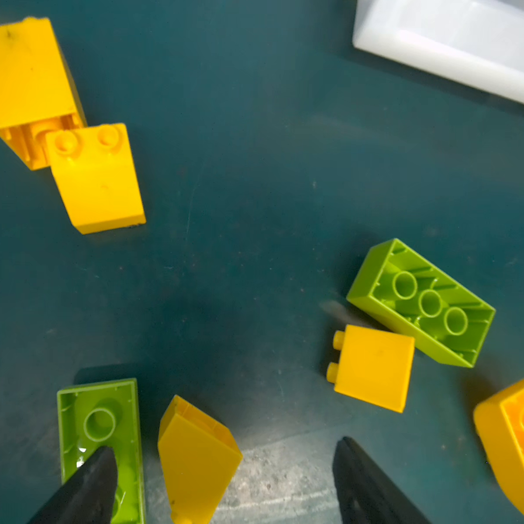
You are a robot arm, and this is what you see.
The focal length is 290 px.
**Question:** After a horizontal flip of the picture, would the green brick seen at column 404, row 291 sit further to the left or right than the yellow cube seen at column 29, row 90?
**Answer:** left

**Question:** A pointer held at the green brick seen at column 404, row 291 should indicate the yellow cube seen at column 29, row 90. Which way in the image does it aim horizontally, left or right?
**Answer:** left

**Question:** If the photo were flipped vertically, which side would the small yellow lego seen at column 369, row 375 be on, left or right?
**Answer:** right

